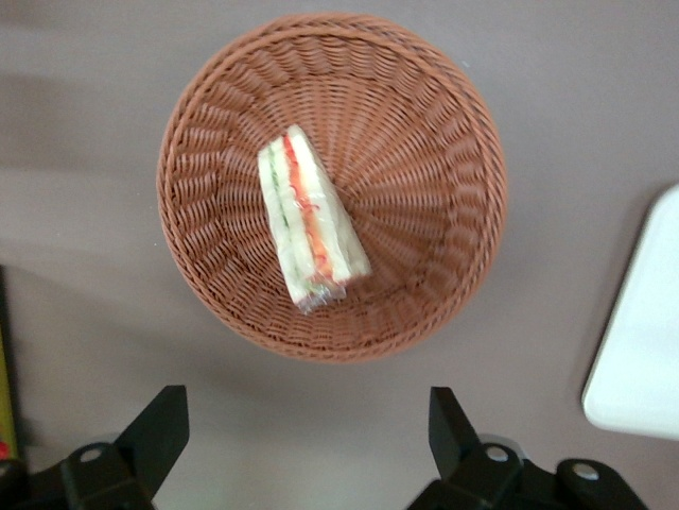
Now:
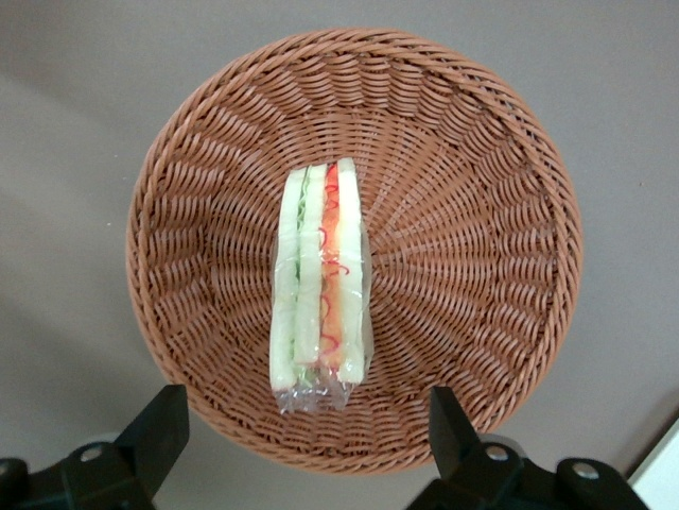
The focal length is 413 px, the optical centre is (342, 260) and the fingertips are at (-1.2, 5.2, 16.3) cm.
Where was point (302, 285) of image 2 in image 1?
[291, 229]
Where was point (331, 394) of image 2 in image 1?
[331, 291]
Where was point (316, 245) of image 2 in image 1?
[291, 199]
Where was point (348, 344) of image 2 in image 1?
[332, 256]
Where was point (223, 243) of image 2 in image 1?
[236, 225]
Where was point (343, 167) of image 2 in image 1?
[294, 134]
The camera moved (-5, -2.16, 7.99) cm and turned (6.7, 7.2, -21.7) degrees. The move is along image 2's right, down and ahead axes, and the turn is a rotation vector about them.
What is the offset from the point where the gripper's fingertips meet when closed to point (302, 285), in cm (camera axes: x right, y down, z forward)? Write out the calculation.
Same point in image 1: (291, 229)
Lens distortion: small
With the camera's turn undone = (291, 229) rotated by (-6.7, -7.2, 21.7) degrees = (245, 249)
Parallax in x = 245 - 302 = -57 px
Pixels from centre = 245 - 342 = -97 px
Depth = (focal length × move right - pixels from centre × move ahead) / parallax = (413 × (-5) - (-97) × 7.99) / (-57) = (-2065 - (-775.03)) / (-57) = -1289.97 / (-57) = 22.6 cm
Right of the camera = (x - centre x) × depth / focal length = (302 - 342) × 22.6 / 413 = -2.2 cm
Down from the camera = (y - centre y) × depth / focal length = (285 - 260) × 22.6 / 413 = 1.4 cm
From the fingertips = (right, down, depth) - fingertips = (-2.2, 1.4, 22.6) - (-1.2, 5.2, 16.3) = (-1.0, -3.8, 6.3) cm
Between the fingers? no
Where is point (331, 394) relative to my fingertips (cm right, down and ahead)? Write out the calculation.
Same point in image 1: (331, 291)
Lens distortion: small
With the camera's turn undone = (331, 291) rotated by (-6.7, -7.2, 21.7) degrees = (259, 323)
Parallax in x = 259 - 331 = -72 px
Pixels from centre = 259 - 342 = -83 px
Depth = (focal length × move right - pixels from centre × move ahead) / parallax = (413 × (-5) - (-83) × 7.99) / (-72) = (-2065 - (-663.17)) / (-72) = -1401.83 / (-72) = 19.5 cm
Right of the camera = (x - centre x) × depth / focal length = (331 - 342) × 19.5 / 413 = -0.5 cm
Down from the camera = (y - centre y) × depth / focal length = (394 - 260) × 19.5 / 413 = 6.3 cm
From the fingertips = (right, down, depth) - fingertips = (-0.5, 6.3, 19.5) - (-1.2, 5.2, 16.3) = (0.7, 1.1, 3.2) cm
Between the fingers? no
